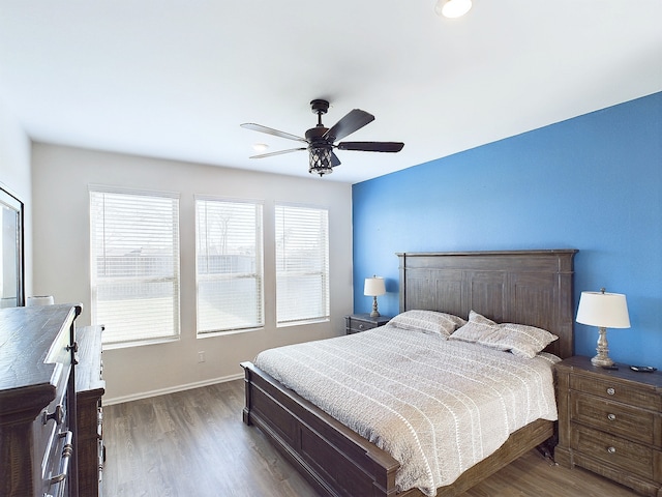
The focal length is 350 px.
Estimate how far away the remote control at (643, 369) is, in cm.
248.5
